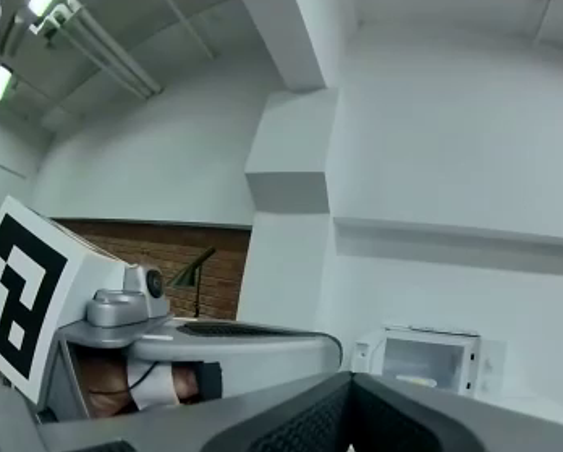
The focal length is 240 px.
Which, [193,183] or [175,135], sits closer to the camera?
[193,183]

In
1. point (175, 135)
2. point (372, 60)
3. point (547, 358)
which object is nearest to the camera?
point (547, 358)

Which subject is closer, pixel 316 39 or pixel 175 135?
pixel 316 39

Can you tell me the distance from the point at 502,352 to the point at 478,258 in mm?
544

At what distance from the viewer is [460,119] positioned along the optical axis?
39.85 inches

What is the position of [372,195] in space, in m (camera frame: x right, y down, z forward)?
(0.414, -0.151, 1.078)

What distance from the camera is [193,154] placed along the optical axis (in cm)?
176.4

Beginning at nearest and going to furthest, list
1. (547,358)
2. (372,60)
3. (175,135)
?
(547,358), (372,60), (175,135)

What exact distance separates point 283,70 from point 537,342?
6.019 ft

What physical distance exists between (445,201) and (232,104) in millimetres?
1587

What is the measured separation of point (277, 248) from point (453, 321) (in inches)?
35.68

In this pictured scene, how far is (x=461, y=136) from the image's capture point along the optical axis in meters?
0.98

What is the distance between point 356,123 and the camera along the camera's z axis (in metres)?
1.25

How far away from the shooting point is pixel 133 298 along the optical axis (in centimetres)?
14.6

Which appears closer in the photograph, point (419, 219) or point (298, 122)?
point (419, 219)

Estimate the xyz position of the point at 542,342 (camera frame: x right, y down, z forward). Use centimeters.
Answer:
(117.6, 53.5, 62.6)

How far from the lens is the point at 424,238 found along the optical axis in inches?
41.40

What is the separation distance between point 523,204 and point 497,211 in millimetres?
145

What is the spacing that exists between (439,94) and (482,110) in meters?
0.26

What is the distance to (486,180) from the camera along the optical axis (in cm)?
86.4

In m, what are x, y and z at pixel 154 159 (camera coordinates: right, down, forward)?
(-1.026, -0.530, 1.978)

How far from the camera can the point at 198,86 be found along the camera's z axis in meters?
2.10

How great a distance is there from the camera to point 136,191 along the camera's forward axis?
194.8cm
